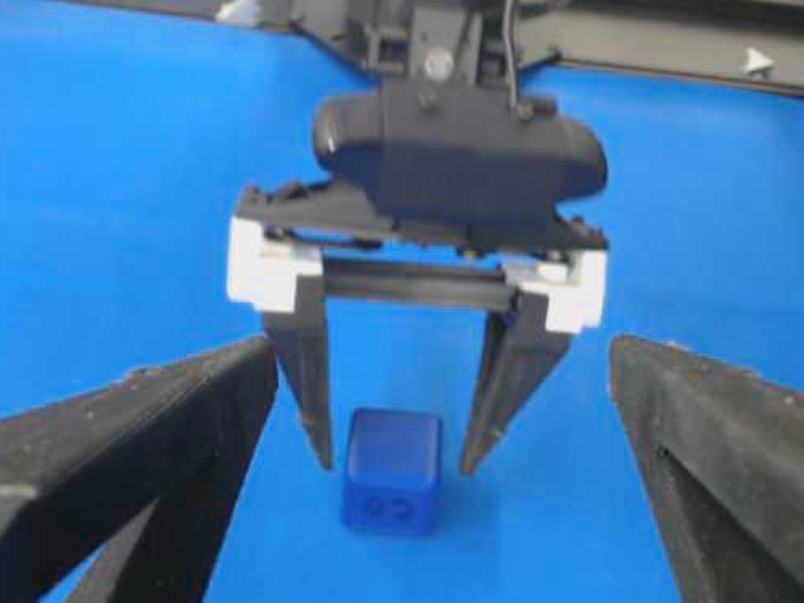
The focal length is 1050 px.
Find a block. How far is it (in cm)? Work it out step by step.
Location: (391, 468)
Edges: (387, 533), (398, 410)
Size in the image = sqrt((398 - 387)^2 + (533 - 410)^2) = 123 px
True size: about 5.3 cm
Distance from the camera = focal length * true size / size in the image = 1050 * 5.3 / 123 = 45.2 cm
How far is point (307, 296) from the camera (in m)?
0.337
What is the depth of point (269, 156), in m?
0.652
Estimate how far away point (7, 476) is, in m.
0.092
